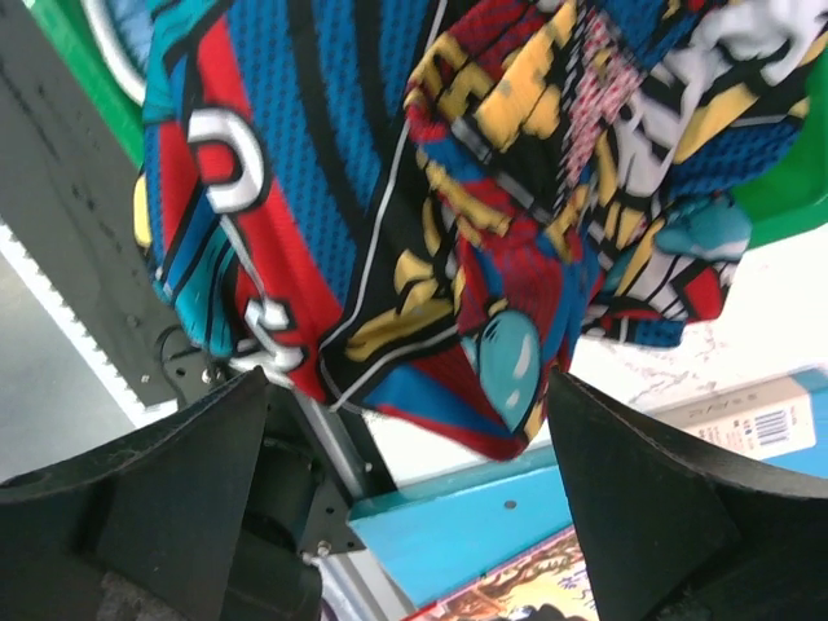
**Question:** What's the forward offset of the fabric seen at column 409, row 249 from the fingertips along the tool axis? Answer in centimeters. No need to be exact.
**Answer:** 4 cm.

